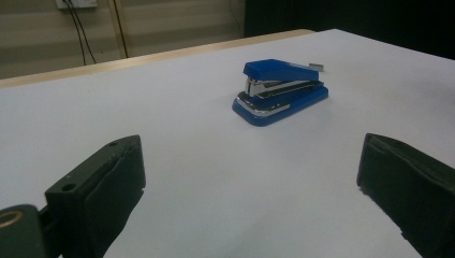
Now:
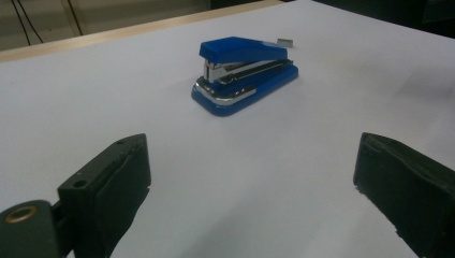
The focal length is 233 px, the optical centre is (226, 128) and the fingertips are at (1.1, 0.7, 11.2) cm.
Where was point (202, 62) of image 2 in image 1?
[244, 79]
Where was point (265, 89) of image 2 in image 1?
[298, 105]
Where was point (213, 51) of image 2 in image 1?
[255, 70]
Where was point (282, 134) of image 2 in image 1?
[313, 144]
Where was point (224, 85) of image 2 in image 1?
[262, 99]
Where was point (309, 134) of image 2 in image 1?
[338, 146]
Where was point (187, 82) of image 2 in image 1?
[226, 97]
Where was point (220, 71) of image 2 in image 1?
[260, 87]
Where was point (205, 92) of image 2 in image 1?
[245, 105]
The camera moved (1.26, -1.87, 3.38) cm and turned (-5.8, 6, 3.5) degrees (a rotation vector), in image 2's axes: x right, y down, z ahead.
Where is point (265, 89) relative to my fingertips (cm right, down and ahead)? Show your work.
In image 1: (298, 105)
Lens distortion: small
Corrected for the turn = (298, 105) rotated by (5.8, -6, -3.5) degrees = (271, 78)
Parallax in y = 78 - 89 = -11 px
Pixels from centre = 78 - 128 = -50 px
Depth = (focal length × move down - pixels from centre × move ahead) / parallax = (233 × (-1.87) - (-50) × 3.38) / (-11) = (-435.71 - (-169)) / (-11) = -266.71 / (-11) = 24.2 cm
Right of the camera = (x - centre x) × depth / focal length = (265 - 226) × 24.2 / 233 = 4.1 cm
Down from the camera = (y - centre y) × depth / focal length = (89 - 128) × 24.2 / 233 = -4.1 cm
Offset = (right, down, depth) - fingertips = (4.1, -4.1, 24.2) - (1.1, 0.7, 11.2) = (3.0, -4.8, 13.0) cm
Would the fingertips close on that exact spot? no
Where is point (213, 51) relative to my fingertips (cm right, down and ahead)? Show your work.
In image 1: (255, 70)
Lens distortion: small
Corrected for the turn = (255, 70) rotated by (5.8, -6, -3.5) degrees = (227, 44)
Parallax in x = 227 - 213 = 14 px
Pixels from centre = 227 - 226 = 1 px
Depth = (focal length × move right - pixels from centre × move ahead) / parallax = (233 × 1.26 - 1 × 3.38) / 14 = (293.58 - 3.38) / 14 = 290.2 / 14 = 20.7 cm
Right of the camera = (x - centre x) × depth / focal length = (213 - 226) × 20.7 / 233 = -1.2 cm
Down from the camera = (y - centre y) × depth / focal length = (51 - 128) × 20.7 / 233 = -6.8 cm
Offset = (right, down, depth) - fingertips = (-1.2, -6.8, 20.7) - (1.1, 0.7, 11.2) = (-2.3, -7.5, 9.5) cm
Would the fingertips close on that exact spot? no
